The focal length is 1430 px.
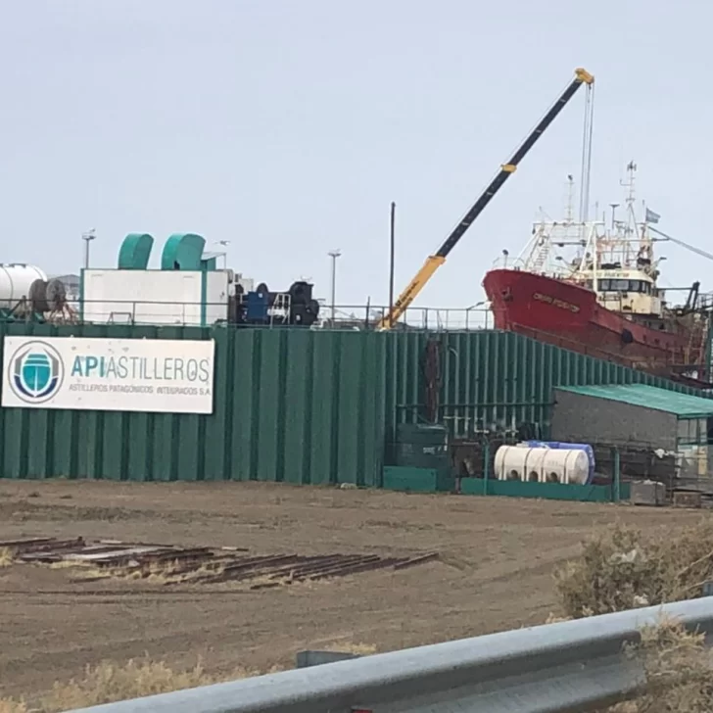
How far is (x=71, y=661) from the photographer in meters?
11.9

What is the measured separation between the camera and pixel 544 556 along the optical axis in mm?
21234

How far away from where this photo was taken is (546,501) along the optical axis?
3088 centimetres

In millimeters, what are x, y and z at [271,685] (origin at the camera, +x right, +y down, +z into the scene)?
(-244, 946, 4105)

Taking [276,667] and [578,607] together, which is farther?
[276,667]

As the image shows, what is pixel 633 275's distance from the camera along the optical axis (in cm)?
5453

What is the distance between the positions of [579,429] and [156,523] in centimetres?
1700

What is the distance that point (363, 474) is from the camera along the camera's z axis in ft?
109

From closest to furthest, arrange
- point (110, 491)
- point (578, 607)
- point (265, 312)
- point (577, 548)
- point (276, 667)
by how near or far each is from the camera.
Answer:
point (578, 607)
point (276, 667)
point (577, 548)
point (110, 491)
point (265, 312)

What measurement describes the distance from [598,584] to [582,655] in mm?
3433

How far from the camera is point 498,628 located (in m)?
12.9

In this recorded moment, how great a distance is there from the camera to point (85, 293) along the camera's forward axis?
37781 mm

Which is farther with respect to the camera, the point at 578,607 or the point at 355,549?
the point at 355,549

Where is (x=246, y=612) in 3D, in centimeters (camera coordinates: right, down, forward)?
(-116, 270, 1505)

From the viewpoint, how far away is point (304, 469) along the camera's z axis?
3328 cm

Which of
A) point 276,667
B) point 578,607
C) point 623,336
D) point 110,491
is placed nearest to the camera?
point 578,607

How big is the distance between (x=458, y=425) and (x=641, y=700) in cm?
3023

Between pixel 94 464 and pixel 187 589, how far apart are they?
17694 mm

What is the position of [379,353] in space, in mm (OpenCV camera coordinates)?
(536, -80, 33188)

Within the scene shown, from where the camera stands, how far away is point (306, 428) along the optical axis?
33.2m

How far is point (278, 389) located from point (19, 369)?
21.6 ft

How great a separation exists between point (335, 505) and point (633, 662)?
2406 cm

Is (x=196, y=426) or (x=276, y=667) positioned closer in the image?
(x=276, y=667)
